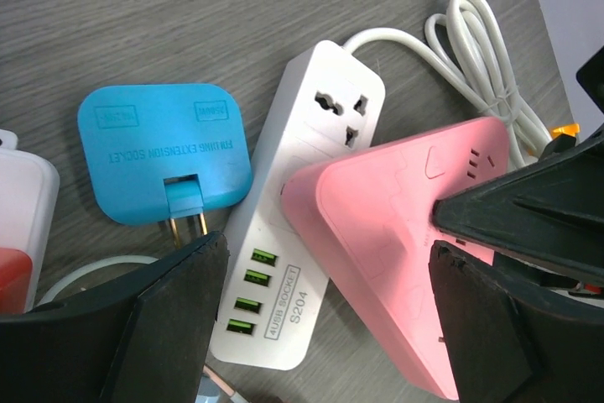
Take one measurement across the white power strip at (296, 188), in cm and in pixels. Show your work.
Real span ~ 15.6 cm
Edges: (243, 363), (340, 47)
Apparent span = sqrt((340 - 243)**2 + (363 - 47)**2) = 331 px
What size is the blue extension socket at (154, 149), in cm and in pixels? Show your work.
Real span ~ 6.3 cm
Edges: (87, 162), (243, 134)
Apparent span = sqrt((243 - 87)**2 + (162 - 134)**2) = 158 px
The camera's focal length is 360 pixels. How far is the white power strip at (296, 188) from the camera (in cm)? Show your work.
Distance from the camera = focal length * real span / apparent span = 360 * 15.6 / 331 = 17.0 cm
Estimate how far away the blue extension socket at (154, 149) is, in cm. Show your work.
Distance from the camera = focal length * real span / apparent span = 360 * 6.3 / 158 = 14.4 cm
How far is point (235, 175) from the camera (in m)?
0.167
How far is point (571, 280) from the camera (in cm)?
18.7
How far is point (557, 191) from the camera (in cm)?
16.2
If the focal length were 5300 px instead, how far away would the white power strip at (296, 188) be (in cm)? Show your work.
Distance from the camera = focal length * real span / apparent span = 5300 * 15.6 / 331 = 249.8 cm
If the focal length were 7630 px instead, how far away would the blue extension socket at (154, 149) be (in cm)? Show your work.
Distance from the camera = focal length * real span / apparent span = 7630 * 6.3 / 158 = 304.2 cm
